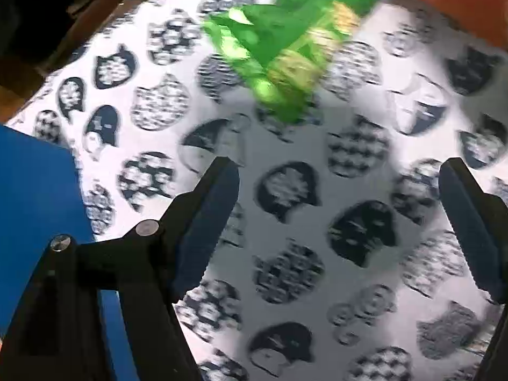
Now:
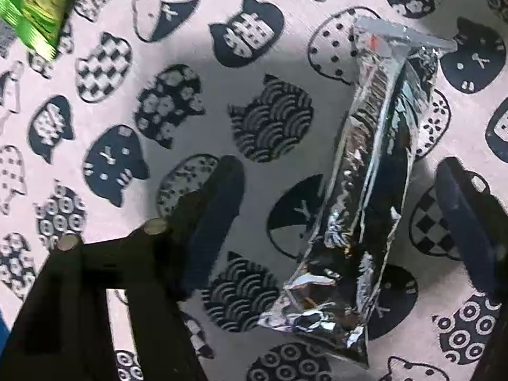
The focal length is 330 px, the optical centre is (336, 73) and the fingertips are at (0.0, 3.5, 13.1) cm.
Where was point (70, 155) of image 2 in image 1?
[313, 219]
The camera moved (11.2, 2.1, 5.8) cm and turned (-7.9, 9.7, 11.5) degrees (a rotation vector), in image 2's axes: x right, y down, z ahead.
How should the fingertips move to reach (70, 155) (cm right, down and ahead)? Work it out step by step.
Match in image 1: (313, 219)
Lens distortion: too large to triangulate
Estimated depth ≈ 12.9 cm
Right of the camera ≈ -14.2 cm
Down from the camera ≈ 4.4 cm
From the fingertips = (right, down, depth) - fingertips = (-14.2, 4.4, 12.9) - (0.0, 3.5, 13.1) = (-14.2, 0.9, -0.2) cm
Would the fingertips close on that exact spot? no
